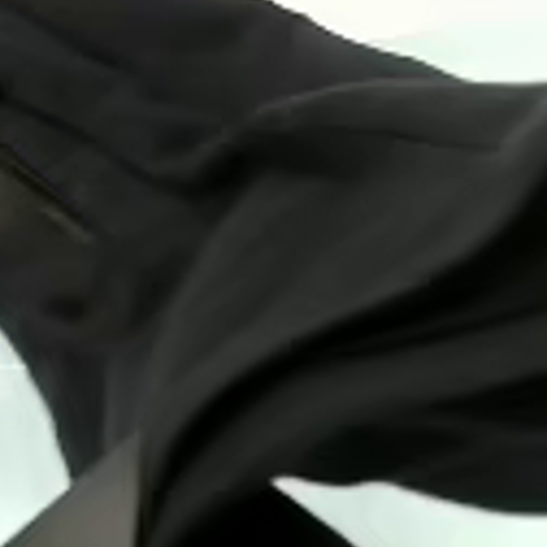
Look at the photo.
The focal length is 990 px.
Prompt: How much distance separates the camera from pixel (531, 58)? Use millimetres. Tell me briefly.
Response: Approximately 376mm.

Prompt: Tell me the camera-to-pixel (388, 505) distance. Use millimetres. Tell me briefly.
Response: 401mm.

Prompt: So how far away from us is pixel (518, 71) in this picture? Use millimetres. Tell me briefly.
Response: Depth: 377mm.

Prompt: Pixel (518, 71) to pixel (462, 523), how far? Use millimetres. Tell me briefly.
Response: About 170mm apart.

